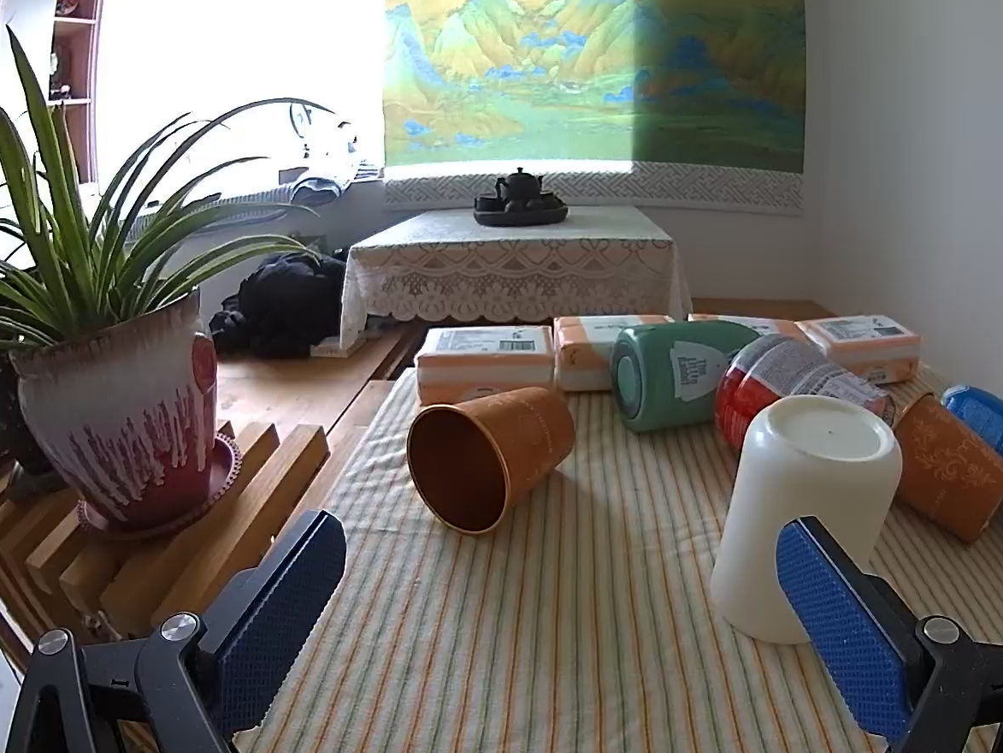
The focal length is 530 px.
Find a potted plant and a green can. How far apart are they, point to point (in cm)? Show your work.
Potted plant: at (124, 409), depth ≈ 22.5 cm
Green can: at (669, 375), depth ≈ 34.9 cm
Offset across the image ≈ 32.6 cm
Depth offset = 34.9 - 22.5 = 12.4 cm
Total distance = √(offset across the image² + depth offset²) = √(32.6² + 12.4²) = 34.9 cm
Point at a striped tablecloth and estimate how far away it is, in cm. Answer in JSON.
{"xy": [559, 631], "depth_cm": 21.8}
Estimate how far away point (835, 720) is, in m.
0.158
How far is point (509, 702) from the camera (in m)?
0.181
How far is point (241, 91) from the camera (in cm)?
168.1
